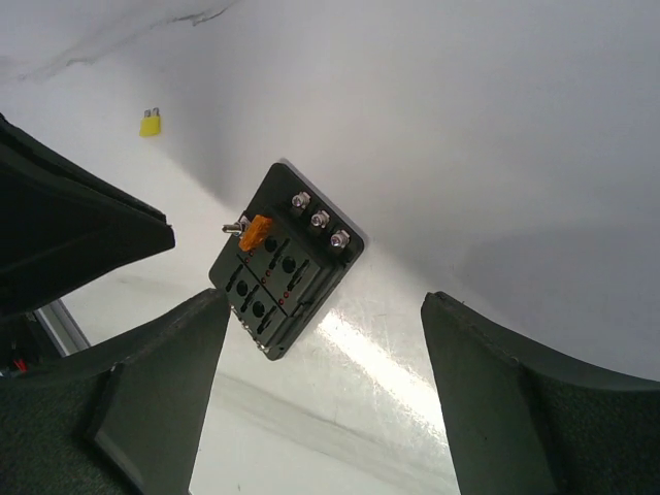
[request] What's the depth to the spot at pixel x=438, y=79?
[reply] 172 mm
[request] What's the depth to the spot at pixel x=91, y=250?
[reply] 183 mm
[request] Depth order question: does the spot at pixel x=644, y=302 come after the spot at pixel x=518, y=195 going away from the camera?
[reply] no
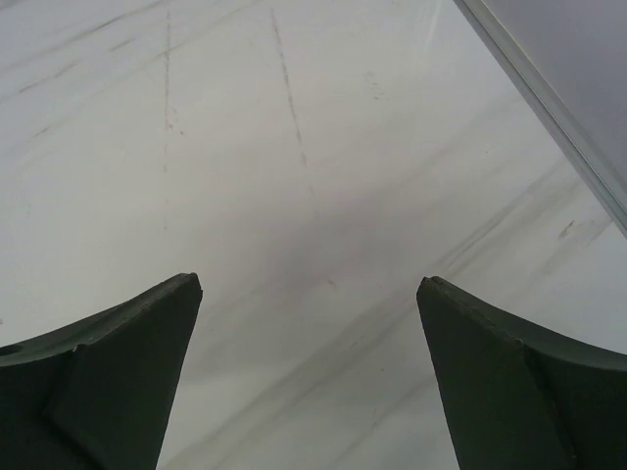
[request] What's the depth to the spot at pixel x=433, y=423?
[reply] 179 mm
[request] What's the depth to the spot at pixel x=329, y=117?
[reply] 277 mm
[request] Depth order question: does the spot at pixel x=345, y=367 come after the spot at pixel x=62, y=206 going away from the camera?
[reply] no
